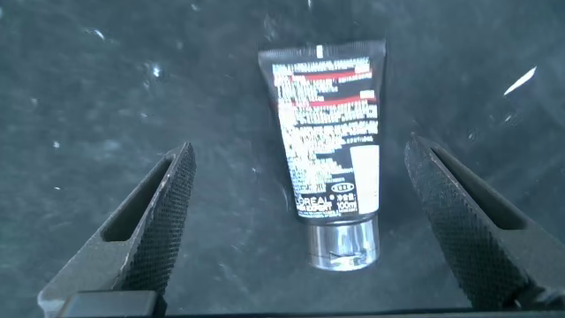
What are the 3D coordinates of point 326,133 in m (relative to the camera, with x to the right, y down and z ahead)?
(0.027, -0.013, 0.159)

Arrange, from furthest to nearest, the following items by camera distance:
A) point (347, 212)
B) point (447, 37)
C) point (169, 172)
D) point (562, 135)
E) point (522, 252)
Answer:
point (562, 135), point (447, 37), point (347, 212), point (169, 172), point (522, 252)

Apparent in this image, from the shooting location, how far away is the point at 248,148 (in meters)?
0.182

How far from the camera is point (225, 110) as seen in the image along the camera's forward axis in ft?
0.575

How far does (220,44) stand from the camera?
166mm

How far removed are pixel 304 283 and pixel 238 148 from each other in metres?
0.110

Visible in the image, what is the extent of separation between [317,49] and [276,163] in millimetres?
74

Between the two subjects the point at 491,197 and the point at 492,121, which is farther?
the point at 492,121

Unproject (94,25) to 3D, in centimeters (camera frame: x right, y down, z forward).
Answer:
(-10.3, -7.5, 16.0)

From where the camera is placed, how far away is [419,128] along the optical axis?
0.186m

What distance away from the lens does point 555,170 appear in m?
0.200

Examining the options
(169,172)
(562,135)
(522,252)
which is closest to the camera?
(522,252)

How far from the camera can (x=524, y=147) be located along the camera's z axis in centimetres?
19.4

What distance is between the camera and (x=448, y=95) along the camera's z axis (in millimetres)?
182

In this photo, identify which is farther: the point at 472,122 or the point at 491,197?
the point at 472,122

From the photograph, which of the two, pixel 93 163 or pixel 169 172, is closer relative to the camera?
pixel 169 172

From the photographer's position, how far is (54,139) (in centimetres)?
17.3

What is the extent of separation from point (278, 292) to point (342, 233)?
3.42 inches

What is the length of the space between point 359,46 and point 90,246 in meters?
0.164

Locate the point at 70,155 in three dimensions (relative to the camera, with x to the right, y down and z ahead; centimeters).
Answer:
(-12.9, -0.1, 17.6)

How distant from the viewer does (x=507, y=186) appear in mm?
200

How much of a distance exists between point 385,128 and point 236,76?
100mm

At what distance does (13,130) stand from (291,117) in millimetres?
168
